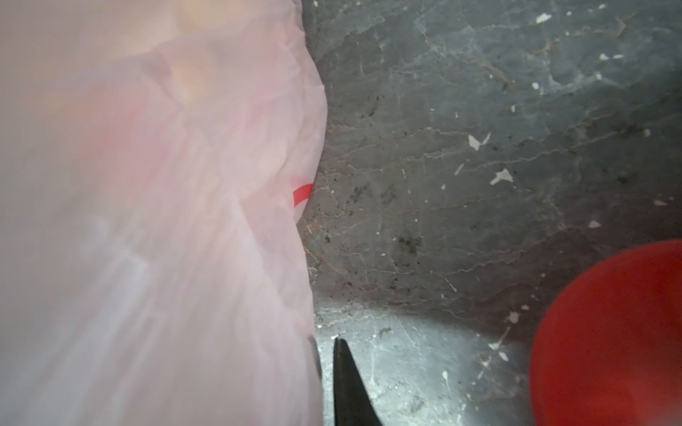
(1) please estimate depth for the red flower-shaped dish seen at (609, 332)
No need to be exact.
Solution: About 104 mm.
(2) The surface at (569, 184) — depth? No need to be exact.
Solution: About 127 mm.
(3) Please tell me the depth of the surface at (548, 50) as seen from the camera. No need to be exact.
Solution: About 136 mm.
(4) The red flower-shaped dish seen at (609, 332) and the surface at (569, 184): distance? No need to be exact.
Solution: About 67 mm.
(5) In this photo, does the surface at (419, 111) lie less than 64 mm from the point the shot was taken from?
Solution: No.
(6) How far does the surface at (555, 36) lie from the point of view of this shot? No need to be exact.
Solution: About 136 mm.
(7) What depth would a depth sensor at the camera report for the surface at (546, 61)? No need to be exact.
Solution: About 136 mm.
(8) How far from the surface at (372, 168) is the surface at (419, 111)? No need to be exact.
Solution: About 46 mm.
